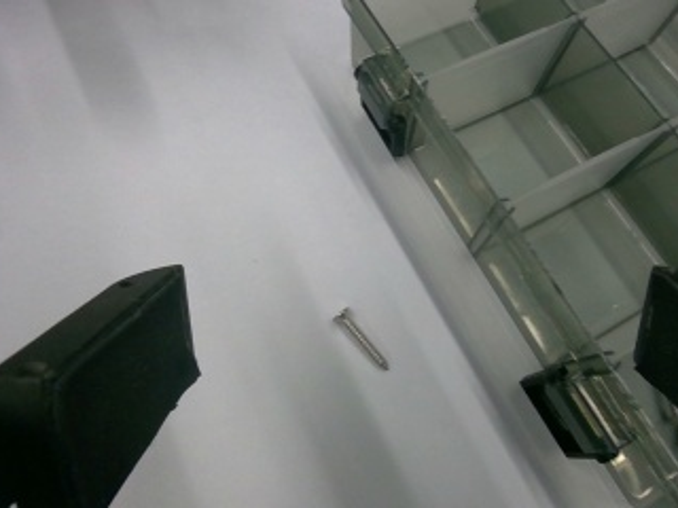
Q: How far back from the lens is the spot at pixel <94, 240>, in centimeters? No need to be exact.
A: The camera is 17 cm from the spot at pixel <94, 240>.
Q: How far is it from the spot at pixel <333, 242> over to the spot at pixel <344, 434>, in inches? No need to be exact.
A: Straight line: 3 in.
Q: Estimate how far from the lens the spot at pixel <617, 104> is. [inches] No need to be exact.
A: Approximately 6 in.
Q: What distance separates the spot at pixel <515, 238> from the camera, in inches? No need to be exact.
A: Looks like 5 in.
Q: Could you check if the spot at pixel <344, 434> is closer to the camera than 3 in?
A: nope
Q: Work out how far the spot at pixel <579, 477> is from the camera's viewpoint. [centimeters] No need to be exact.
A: Approximately 14 cm.
